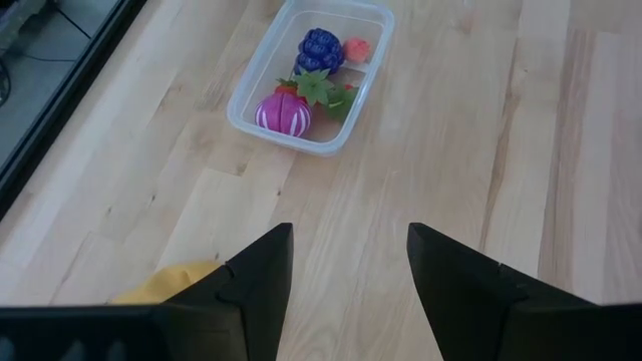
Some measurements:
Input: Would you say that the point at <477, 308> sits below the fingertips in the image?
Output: Yes.
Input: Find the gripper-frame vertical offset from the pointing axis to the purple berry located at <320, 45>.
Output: Move 74 millimetres up.
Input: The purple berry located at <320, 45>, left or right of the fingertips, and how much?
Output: Looks like 14 millimetres to the left.
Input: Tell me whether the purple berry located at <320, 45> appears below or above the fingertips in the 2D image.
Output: In the 2D image, the purple berry located at <320, 45> is above the fingertips.
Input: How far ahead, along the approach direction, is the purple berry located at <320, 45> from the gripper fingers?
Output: About 254 millimetres along the axis.
